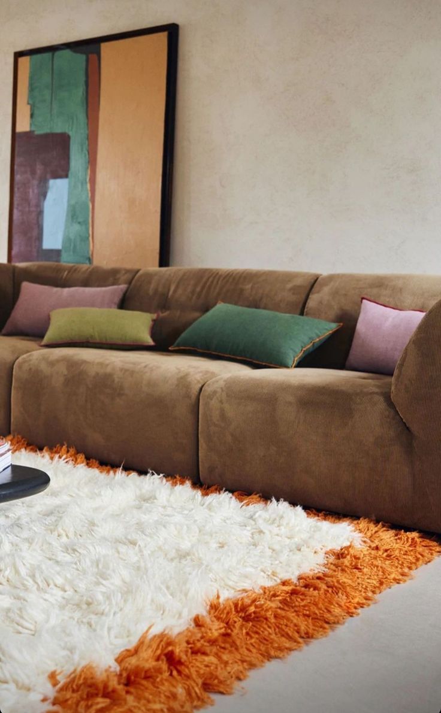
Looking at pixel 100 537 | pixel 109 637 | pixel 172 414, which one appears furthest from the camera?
pixel 172 414

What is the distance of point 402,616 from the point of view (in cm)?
173

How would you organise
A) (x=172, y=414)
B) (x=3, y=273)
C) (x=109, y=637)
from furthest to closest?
(x=3, y=273) → (x=172, y=414) → (x=109, y=637)

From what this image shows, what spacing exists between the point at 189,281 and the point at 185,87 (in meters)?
1.32

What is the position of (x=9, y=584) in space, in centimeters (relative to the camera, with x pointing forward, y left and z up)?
(175, 46, -50)

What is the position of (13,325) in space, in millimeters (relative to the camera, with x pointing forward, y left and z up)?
(4043, 1055, 156)

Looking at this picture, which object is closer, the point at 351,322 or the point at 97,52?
the point at 351,322

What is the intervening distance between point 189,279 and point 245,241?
60cm

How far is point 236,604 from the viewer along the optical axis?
5.48 ft

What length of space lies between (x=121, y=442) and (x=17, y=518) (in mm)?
740

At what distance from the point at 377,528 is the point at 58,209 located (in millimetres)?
3308

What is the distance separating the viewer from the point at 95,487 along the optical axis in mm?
2525

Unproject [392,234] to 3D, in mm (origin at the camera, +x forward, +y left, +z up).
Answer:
(3773, -819, 579)

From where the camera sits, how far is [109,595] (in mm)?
1675

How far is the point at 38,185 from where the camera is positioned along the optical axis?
4984 mm

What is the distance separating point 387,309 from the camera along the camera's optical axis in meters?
3.00

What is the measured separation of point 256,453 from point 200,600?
2.97 feet

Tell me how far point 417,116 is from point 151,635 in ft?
9.65

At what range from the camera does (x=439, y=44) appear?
3625mm

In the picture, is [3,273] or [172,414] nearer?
[172,414]

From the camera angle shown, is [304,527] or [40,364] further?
[40,364]

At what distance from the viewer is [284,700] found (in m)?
1.35

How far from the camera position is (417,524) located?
2273 millimetres
